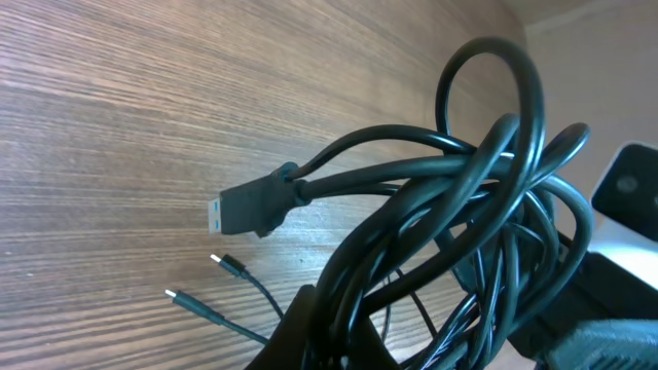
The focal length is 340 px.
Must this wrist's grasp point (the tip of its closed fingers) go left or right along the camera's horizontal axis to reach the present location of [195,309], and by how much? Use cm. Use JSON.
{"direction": "left", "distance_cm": 9.3}

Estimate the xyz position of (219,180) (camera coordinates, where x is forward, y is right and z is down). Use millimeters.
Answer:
(252, -83, -4)

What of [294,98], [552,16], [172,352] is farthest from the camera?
[552,16]

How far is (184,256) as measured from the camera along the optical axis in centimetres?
23.0

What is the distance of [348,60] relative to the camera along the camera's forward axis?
0.36 meters

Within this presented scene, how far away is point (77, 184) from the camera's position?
0.634 feet

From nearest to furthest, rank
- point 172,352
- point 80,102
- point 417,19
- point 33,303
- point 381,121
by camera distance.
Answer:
1. point 33,303
2. point 80,102
3. point 172,352
4. point 381,121
5. point 417,19

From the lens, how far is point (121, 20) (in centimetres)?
21.6

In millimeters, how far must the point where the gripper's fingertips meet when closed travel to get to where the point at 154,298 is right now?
170

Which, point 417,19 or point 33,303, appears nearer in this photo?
point 33,303

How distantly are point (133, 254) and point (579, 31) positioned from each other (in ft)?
3.05

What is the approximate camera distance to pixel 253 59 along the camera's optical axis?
0.28m

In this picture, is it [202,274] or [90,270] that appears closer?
[90,270]

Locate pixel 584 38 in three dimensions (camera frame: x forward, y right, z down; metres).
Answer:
(0.717, 0.554, -0.321)

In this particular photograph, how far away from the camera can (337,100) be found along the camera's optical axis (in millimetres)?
344

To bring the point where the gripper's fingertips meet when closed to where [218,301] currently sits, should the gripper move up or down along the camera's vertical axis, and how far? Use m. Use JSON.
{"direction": "down", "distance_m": 0.051}

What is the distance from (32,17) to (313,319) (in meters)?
0.23

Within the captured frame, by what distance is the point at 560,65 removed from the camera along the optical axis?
0.75m

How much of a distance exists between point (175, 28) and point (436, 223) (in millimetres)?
245

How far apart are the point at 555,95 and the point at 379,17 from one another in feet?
1.87

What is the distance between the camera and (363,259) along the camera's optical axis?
82 mm

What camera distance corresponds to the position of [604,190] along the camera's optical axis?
184mm

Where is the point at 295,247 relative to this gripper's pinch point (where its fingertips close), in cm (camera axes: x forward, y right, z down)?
(19.9, -2.9, 2.0)

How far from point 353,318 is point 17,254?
0.20 metres

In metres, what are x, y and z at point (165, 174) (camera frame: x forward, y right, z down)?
(0.226, -0.112, -0.008)

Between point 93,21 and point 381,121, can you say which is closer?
point 93,21

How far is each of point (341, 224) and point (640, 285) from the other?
0.23m
